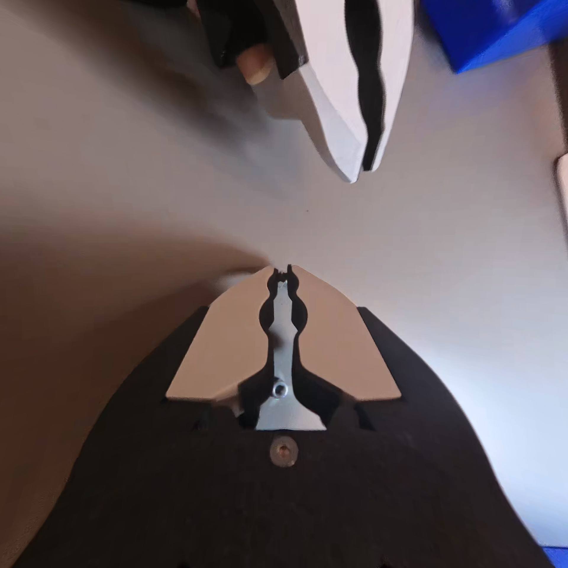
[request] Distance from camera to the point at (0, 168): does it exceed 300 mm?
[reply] No
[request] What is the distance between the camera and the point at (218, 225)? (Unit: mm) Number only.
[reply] 145
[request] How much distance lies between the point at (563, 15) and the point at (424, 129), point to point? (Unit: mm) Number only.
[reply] 185
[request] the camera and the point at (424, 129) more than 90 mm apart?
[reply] Yes
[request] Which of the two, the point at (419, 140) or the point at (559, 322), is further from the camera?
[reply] point at (559, 322)
